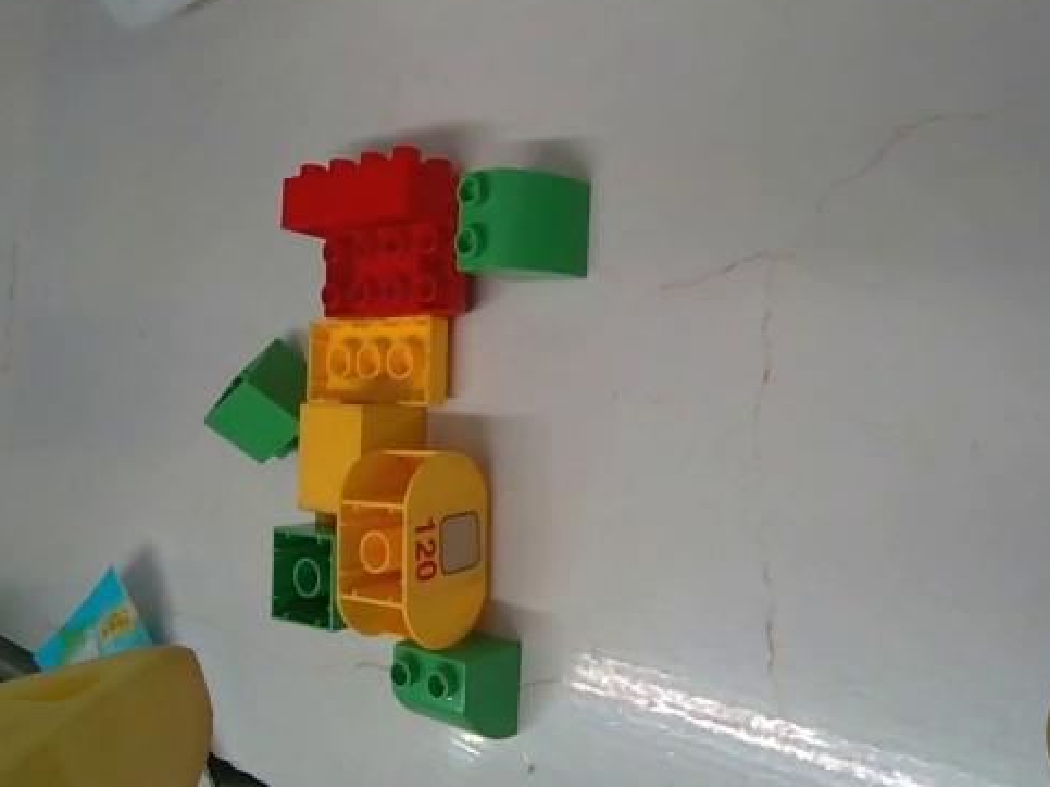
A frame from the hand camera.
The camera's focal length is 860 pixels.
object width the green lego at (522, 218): 4.1 cm.
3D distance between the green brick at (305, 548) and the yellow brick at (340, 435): 4.0 cm.
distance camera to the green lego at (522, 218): 26.3 cm.
